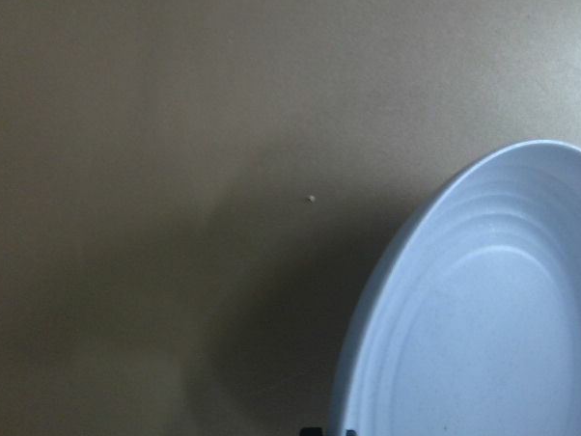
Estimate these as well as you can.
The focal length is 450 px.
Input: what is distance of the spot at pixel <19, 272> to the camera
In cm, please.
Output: 15.5
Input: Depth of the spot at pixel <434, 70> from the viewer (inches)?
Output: 8.6
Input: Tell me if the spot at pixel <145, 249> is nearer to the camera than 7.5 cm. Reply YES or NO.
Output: NO.
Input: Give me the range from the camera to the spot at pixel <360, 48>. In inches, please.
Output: 7.9
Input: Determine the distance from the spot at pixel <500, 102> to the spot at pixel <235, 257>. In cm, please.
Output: 16.4
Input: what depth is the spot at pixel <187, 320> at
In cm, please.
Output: 18.0
